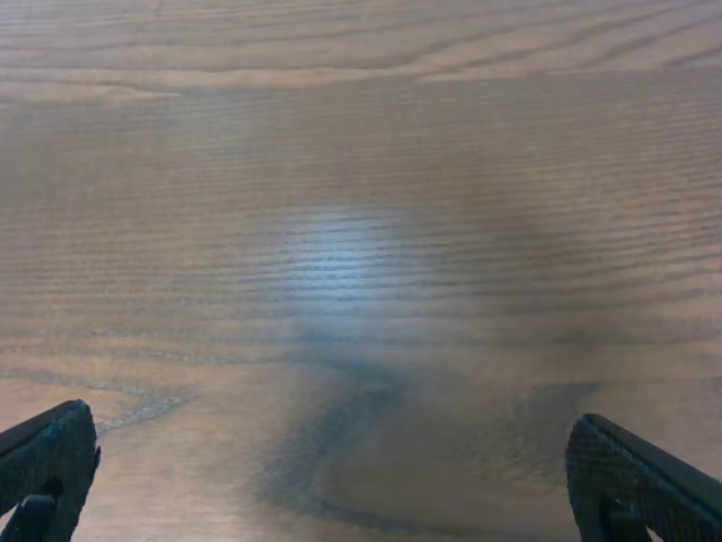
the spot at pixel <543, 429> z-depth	7 in
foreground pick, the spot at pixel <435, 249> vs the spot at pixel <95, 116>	the spot at pixel <435, 249>
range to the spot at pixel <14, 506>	3 in
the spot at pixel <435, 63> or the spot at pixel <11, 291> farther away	the spot at pixel <435, 63>
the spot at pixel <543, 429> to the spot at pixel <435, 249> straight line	3 in
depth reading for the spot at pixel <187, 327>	8 in
